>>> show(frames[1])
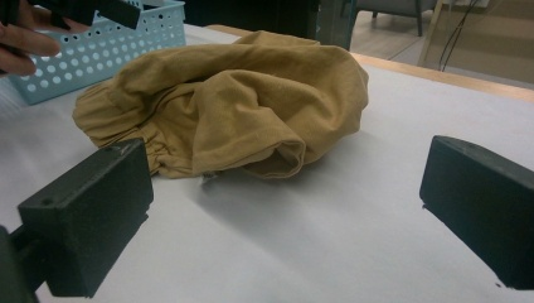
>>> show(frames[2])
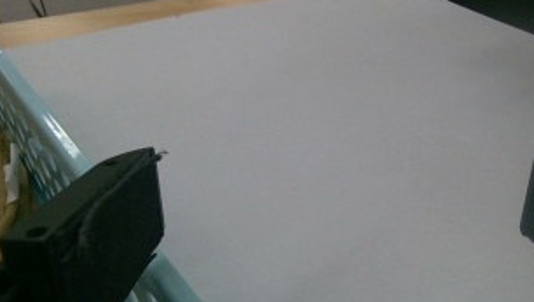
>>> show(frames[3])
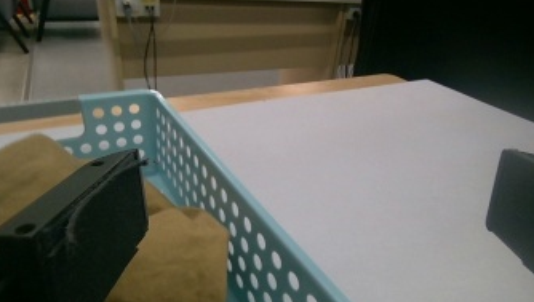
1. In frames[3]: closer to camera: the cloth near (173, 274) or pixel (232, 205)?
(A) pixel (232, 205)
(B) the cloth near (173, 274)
B
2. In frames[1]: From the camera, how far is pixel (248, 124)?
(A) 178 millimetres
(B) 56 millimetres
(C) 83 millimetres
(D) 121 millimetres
A
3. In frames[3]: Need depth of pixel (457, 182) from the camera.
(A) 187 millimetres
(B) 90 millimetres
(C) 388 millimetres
C
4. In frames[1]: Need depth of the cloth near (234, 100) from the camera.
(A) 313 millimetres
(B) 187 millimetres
B
